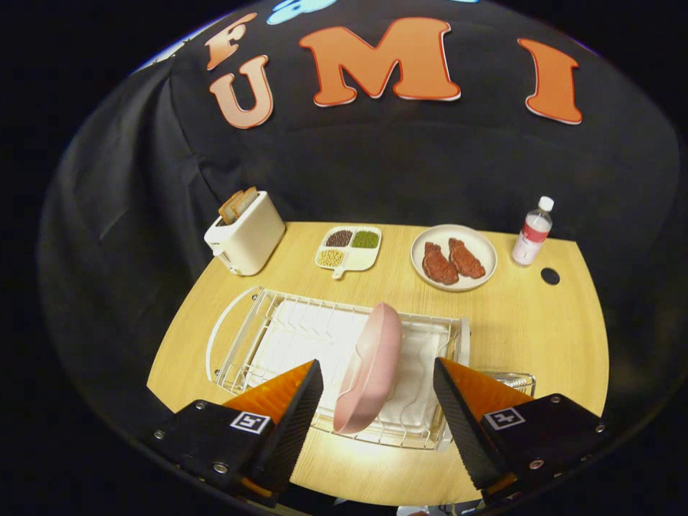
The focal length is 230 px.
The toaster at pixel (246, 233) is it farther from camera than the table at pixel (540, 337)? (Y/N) Y
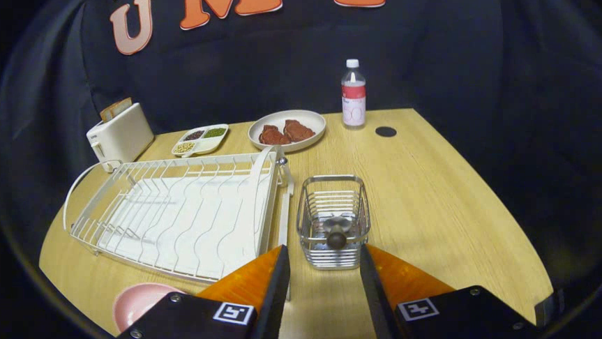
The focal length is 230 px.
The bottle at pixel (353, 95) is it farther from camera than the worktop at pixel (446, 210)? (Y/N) Y
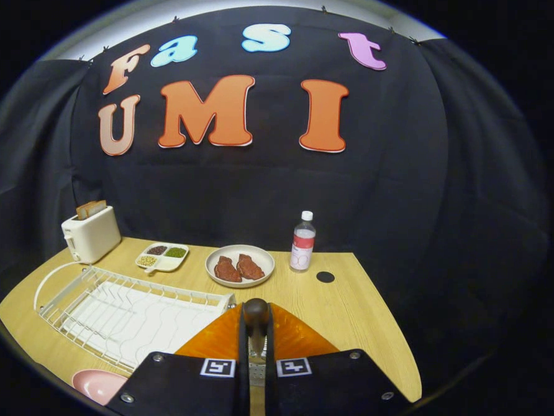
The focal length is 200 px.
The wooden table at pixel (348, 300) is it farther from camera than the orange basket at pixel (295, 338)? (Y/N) Y
